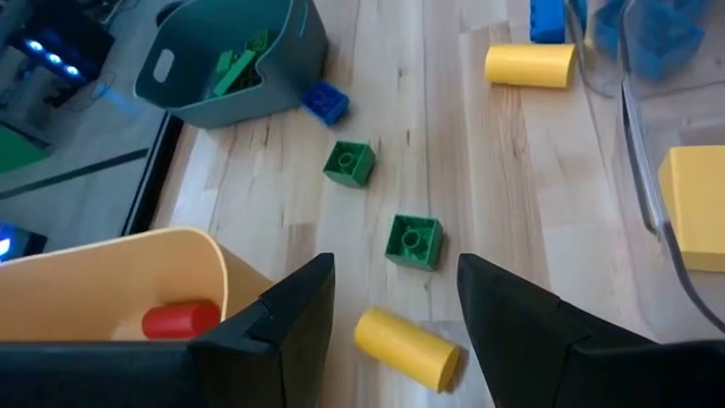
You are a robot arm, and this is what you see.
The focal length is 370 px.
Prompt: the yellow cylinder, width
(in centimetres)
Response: approx. 3.0 centimetres

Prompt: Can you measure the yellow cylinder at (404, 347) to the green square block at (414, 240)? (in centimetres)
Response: approx. 7.5 centimetres

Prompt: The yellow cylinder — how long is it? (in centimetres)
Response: approx. 7.3 centimetres

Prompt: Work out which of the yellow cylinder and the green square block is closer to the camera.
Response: the yellow cylinder

